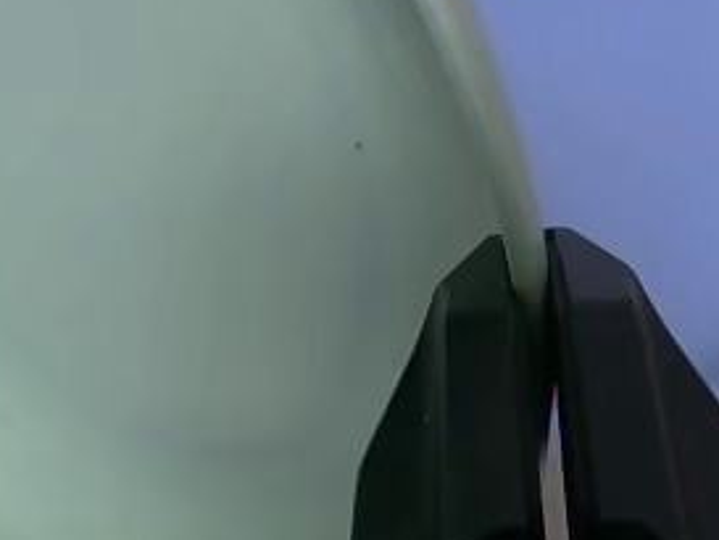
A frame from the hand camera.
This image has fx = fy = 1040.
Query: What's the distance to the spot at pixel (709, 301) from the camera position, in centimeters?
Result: about 26.7 cm
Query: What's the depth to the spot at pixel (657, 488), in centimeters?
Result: about 8.6 cm
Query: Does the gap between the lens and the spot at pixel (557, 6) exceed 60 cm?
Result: no
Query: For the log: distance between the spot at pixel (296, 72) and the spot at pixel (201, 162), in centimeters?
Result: about 2.7 cm
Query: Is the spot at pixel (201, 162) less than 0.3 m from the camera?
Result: yes
